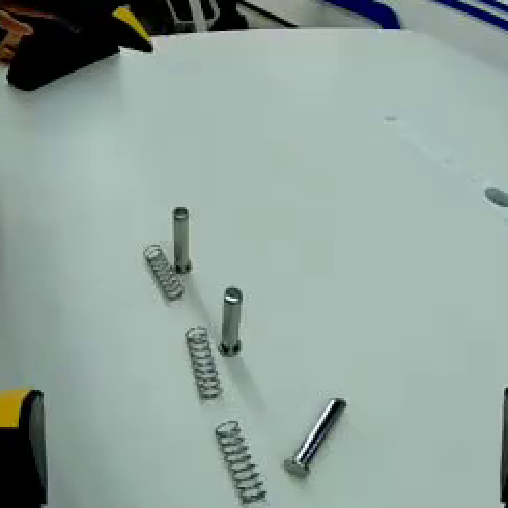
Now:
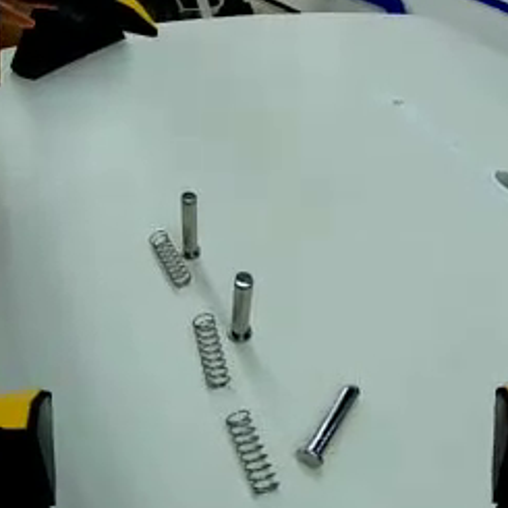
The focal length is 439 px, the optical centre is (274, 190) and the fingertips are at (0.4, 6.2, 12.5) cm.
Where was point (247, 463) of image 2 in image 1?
[236, 472]
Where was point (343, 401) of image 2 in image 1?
[329, 413]
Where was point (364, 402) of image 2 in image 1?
[351, 415]
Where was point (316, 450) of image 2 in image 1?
[303, 461]
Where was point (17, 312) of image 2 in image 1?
[12, 321]
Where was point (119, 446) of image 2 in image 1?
[112, 454]
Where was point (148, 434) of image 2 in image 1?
[140, 442]
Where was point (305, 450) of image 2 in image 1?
[293, 461]
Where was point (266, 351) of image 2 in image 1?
[255, 364]
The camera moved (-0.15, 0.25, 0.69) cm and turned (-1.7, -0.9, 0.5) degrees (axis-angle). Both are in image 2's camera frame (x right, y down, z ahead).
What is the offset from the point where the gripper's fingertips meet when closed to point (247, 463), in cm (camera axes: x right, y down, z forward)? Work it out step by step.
Same point in image 1: (236, 472)
Lens distortion: too large to triangulate
Estimated depth ~ 21.4 cm
Right of the camera ~ -1.5 cm
Down from the camera ~ 15.5 cm
Offset = (right, down, depth) - fingertips = (-1.5, 15.5, 21.4) - (0.4, 6.2, 12.5) = (-1.9, 9.3, 8.9) cm
Is that point where the fingertips would close? no
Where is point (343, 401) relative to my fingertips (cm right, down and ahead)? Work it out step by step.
Same point in image 1: (329, 413)
Lens distortion: too large to triangulate
Estimated depth ~ 24.8 cm
Right of the camera ~ 4.2 cm
Down from the camera ~ 13.1 cm
Offset = (right, down, depth) - fingertips = (4.2, 13.1, 24.8) - (0.4, 6.2, 12.5) = (3.8, 6.9, 12.3) cm
Is that point where the fingertips would close? no
